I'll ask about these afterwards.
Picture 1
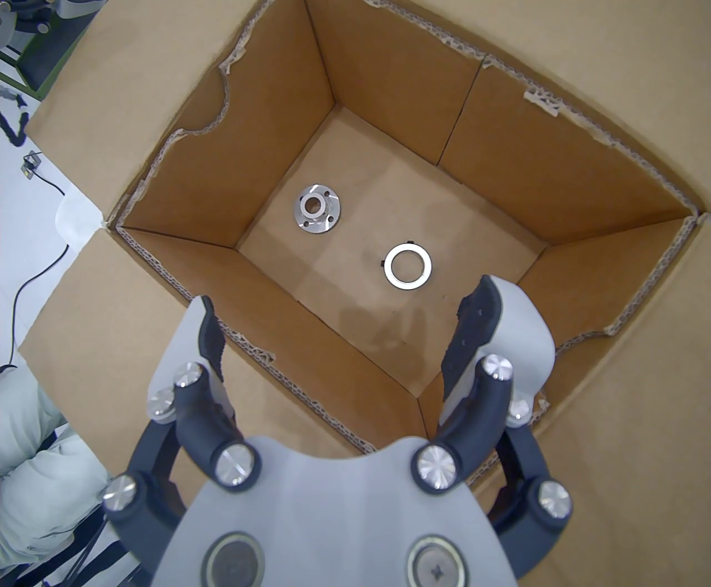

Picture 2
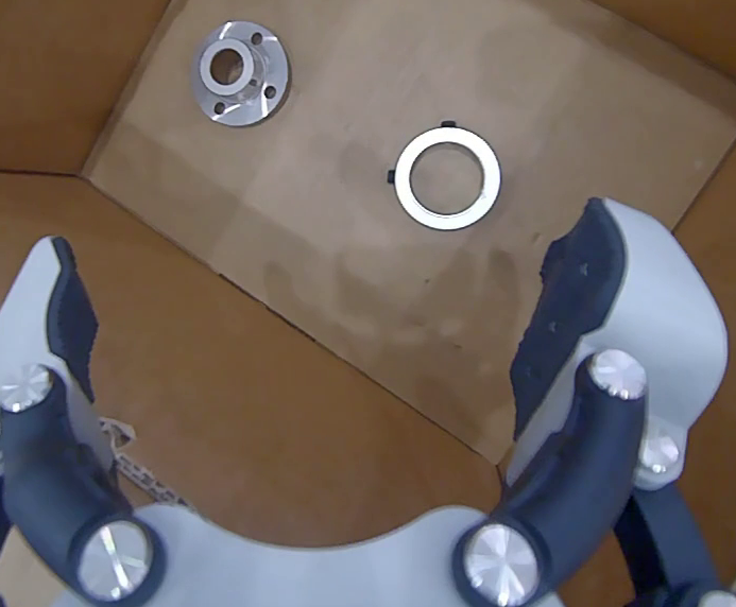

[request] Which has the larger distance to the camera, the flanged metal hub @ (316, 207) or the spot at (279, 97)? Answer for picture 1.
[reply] The flanged metal hub @ (316, 207) is the farther one.
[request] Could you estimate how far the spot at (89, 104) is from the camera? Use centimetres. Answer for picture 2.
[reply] Roughly 25.0 cm from the viewpoint.
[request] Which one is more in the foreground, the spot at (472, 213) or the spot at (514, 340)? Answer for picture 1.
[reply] The spot at (514, 340).
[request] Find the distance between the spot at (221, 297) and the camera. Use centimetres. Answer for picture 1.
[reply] Roughly 20.6 cm.
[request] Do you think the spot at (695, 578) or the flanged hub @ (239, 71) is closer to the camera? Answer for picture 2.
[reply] Looks like the spot at (695, 578).
